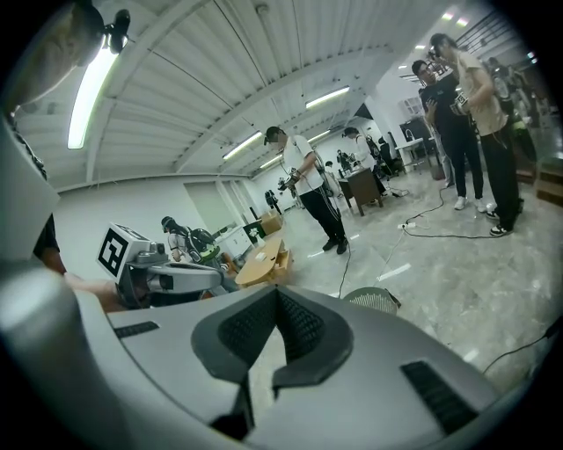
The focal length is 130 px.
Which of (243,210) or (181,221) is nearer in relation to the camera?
(181,221)

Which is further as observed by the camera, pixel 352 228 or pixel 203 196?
pixel 203 196

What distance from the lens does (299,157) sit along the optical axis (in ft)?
4.551

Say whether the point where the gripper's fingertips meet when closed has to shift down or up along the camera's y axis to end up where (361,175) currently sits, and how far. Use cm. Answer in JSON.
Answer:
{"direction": "up", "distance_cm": 82.2}

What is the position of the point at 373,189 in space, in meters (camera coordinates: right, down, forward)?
(1.656, -0.542, 2.001)

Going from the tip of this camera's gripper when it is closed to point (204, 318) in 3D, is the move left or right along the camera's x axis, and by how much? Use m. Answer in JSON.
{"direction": "left", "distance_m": 0.031}

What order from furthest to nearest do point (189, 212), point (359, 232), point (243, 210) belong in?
1. point (243, 210)
2. point (189, 212)
3. point (359, 232)

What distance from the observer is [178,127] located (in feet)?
5.594

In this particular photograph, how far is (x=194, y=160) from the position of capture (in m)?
3.009

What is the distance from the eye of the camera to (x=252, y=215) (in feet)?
17.231

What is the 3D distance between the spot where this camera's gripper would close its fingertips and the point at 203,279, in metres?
0.113

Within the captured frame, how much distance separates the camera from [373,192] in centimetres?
201.9

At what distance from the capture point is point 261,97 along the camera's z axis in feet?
6.153

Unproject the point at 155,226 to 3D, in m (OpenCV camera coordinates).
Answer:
(-2.304, 0.111, 1.964)

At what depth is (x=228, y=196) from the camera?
449.4cm

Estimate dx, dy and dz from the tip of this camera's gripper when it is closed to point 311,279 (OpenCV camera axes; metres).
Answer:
(0.403, 0.653, 1.366)

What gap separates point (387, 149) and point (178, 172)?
18.847ft

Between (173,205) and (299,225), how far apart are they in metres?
3.240

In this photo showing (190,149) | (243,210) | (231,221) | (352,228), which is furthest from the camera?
(243,210)

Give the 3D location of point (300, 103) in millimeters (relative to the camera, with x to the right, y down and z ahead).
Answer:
(577, -3073, 2792)

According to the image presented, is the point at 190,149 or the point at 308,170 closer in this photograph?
the point at 308,170

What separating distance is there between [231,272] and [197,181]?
2.810 metres

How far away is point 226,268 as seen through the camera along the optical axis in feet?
7.669

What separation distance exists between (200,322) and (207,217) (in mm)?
3882

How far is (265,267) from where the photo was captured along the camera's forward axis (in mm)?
1338

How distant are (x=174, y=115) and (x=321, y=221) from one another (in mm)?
2781

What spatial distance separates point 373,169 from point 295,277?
233.5 cm
